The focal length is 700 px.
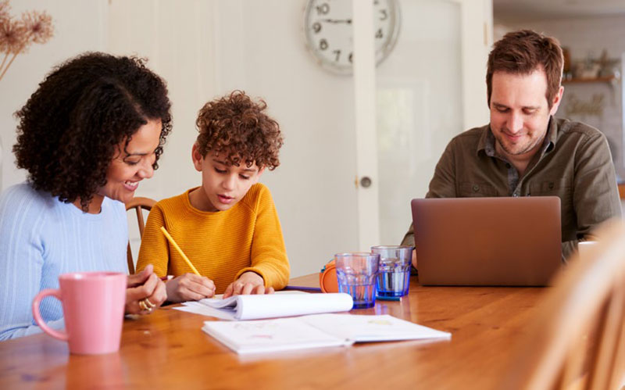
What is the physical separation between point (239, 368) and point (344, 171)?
3.17 meters

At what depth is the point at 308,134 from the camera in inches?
157

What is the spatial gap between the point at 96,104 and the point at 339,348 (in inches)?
25.4

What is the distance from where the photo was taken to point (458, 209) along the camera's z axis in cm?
139

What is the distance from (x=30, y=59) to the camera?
297 centimetres

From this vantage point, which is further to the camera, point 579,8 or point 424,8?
point 579,8

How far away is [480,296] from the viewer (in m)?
1.31

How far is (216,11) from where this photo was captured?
4.02 meters

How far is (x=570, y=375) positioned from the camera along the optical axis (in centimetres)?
49

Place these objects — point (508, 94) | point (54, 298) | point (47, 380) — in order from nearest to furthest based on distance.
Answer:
point (47, 380) → point (54, 298) → point (508, 94)

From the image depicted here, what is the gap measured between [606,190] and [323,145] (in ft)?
7.67

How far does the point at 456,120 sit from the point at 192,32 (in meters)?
1.55

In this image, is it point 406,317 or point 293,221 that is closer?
point 406,317

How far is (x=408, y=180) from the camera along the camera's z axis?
3602 millimetres

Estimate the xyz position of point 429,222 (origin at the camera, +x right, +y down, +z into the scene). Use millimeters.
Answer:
(235, 55, 1409)

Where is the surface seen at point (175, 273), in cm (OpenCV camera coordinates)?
(-31, 18, 161)

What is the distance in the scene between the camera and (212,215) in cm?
170

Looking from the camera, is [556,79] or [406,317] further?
[556,79]

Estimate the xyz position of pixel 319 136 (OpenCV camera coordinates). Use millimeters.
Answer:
(38, -331, 3963)

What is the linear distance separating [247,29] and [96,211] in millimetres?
2880

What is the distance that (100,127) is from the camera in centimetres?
124

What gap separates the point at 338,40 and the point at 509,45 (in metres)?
2.14

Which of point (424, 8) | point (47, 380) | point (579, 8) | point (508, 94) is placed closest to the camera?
point (47, 380)
